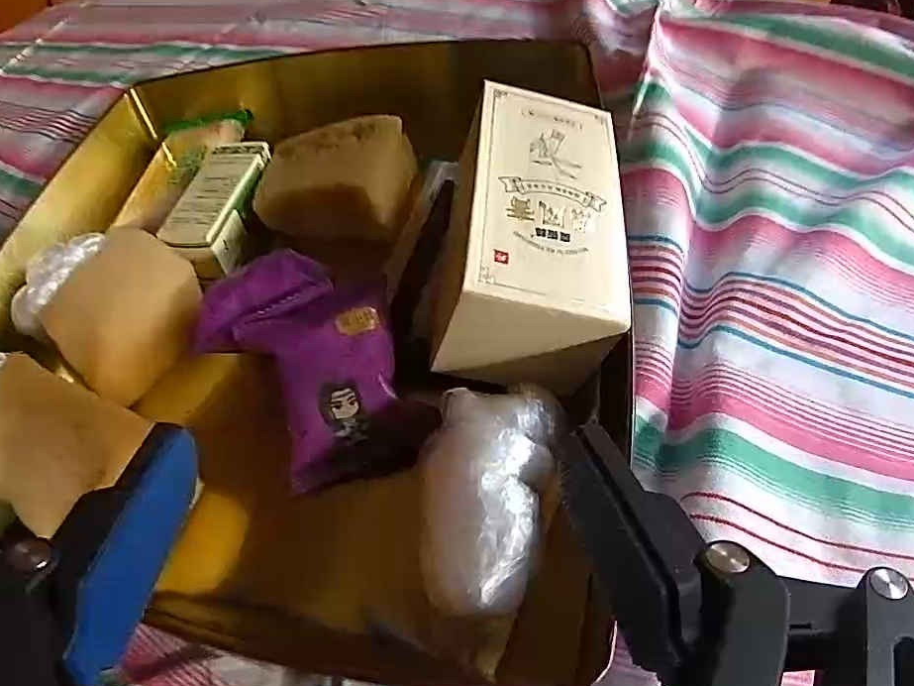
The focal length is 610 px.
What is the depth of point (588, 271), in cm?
16.8
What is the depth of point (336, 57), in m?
0.31
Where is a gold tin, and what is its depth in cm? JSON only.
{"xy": [279, 79], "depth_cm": 33.2}
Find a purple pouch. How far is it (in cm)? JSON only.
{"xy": [331, 367], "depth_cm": 18.7}
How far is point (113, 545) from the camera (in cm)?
7.7
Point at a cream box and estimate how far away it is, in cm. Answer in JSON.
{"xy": [537, 238], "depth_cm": 17.3}
